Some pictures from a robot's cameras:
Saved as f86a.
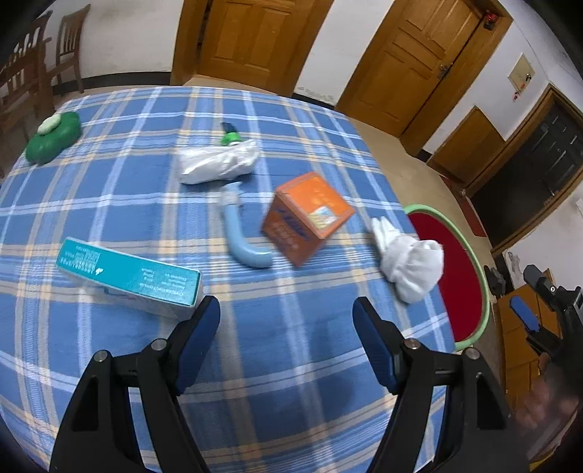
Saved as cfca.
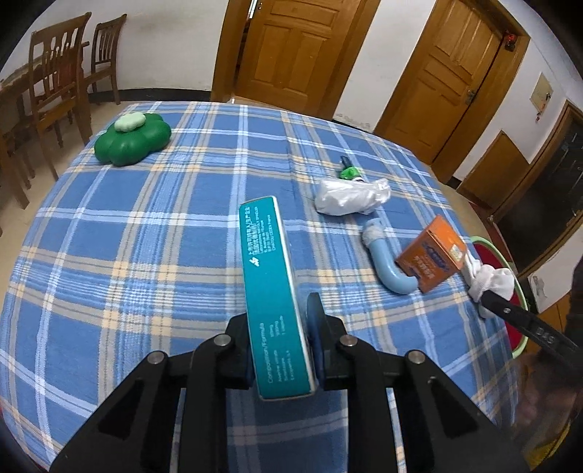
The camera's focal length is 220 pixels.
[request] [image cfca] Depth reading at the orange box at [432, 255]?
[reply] 15.7 cm
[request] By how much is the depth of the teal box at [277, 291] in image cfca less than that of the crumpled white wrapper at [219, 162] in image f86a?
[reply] 8.3 cm
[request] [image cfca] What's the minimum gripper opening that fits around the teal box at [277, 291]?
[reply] 2.0 cm
